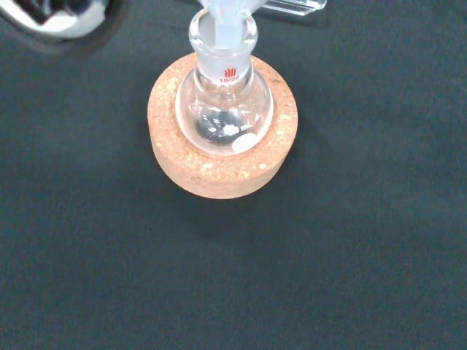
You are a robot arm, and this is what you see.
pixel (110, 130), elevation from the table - 0.0 cm
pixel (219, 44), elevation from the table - 9.0 cm
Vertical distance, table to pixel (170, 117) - 3.1 cm
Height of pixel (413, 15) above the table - 0.0 cm
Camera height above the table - 23.2 cm
